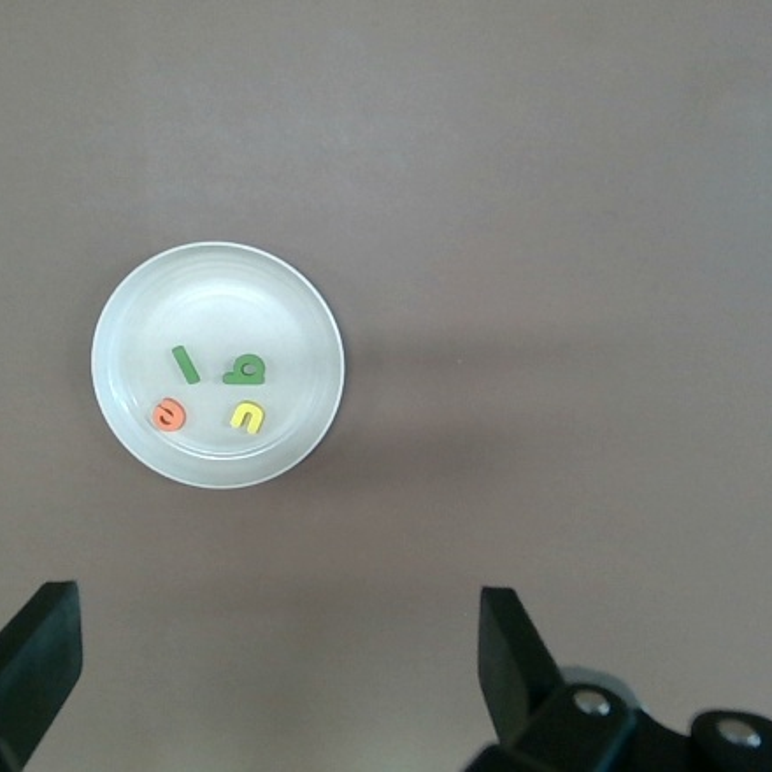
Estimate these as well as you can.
### The beige plate at pixel x=142, y=307: nearer than 8 inches to the end effector's fingertips? (Y/N)
N

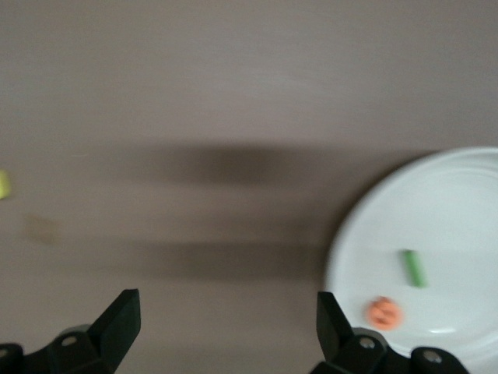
### The beige plate at pixel x=468, y=202: nearer than 4 inches to the end effector's fingertips? (Y/N)
N

